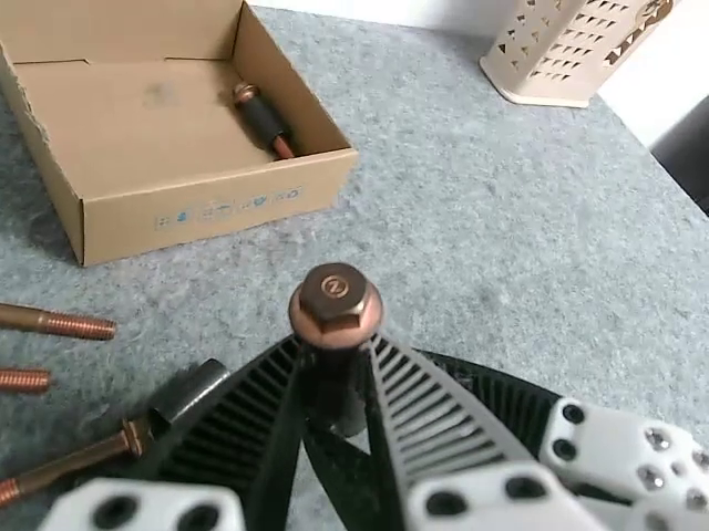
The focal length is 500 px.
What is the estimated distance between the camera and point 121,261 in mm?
247

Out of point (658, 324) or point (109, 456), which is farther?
point (658, 324)

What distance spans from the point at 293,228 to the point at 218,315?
76 millimetres

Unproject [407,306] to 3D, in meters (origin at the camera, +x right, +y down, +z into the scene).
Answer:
(0.032, 0.026, 0.303)

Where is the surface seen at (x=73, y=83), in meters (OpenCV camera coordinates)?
(-0.166, -0.107, 0.295)

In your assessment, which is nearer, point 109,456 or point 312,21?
point 109,456

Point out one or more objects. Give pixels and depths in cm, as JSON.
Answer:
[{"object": "loose black sleeve", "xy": [191, 389], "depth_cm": 21.0}, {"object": "beige perforated holder", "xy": [567, 44], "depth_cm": 47.1}, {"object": "copper bolt", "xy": [336, 305], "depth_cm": 10.9}]

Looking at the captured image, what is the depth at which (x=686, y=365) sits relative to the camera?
37.5cm

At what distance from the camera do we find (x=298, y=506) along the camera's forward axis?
21.6 cm

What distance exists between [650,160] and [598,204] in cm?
15.3

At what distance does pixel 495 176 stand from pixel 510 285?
11.4 centimetres

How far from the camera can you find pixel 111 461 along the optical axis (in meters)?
0.195

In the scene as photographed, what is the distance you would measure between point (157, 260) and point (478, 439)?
211mm

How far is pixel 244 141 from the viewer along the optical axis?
1.065ft

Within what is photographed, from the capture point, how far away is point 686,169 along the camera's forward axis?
3.396ft

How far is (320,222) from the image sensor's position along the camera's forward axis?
31.3 cm

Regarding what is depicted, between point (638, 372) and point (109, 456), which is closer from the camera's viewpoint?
point (109, 456)

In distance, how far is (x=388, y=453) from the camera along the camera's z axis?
86 mm
